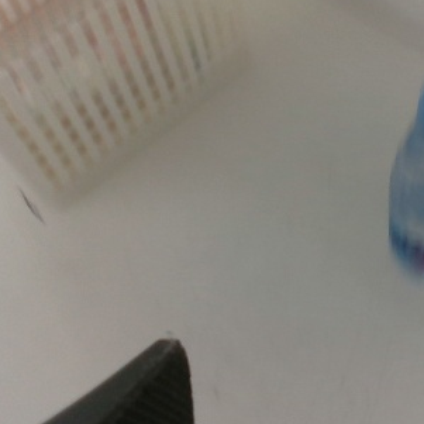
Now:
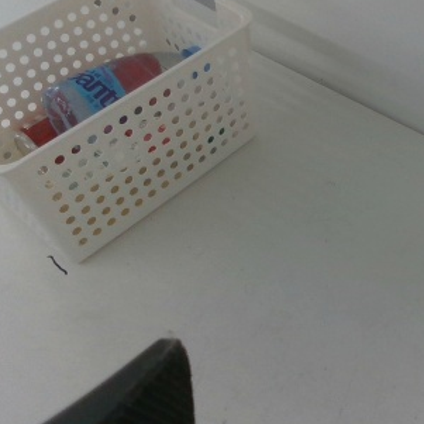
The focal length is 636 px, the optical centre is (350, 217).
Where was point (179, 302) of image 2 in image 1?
[166, 253]
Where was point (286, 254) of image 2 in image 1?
[285, 202]
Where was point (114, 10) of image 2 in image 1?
out of view
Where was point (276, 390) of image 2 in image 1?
[273, 355]
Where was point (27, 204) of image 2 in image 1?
out of view
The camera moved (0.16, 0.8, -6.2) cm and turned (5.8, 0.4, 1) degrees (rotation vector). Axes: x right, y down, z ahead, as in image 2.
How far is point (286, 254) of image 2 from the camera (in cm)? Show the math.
Same point in image 1: (285, 202)
Lens distortion: small
Corrected for the turn = (285, 202) rotated by (-5.8, -0.4, -1) degrees = (281, 268)
Disparity in y = 268 - 254 = 14 px
Pixels from centre = 268 - 217 = 51 px
Depth = (focal length · move down - pixels from centre · move ahead) / disparity = (636 · 0.8 - 51 · (-6.2)) / 14 = (508.8 - (-316.2)) / 14 = 825 / 14 = 58.9 cm
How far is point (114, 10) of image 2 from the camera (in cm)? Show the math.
Same point in image 1: out of view, so can't triangulate
Depth ≈ 65.5 cm
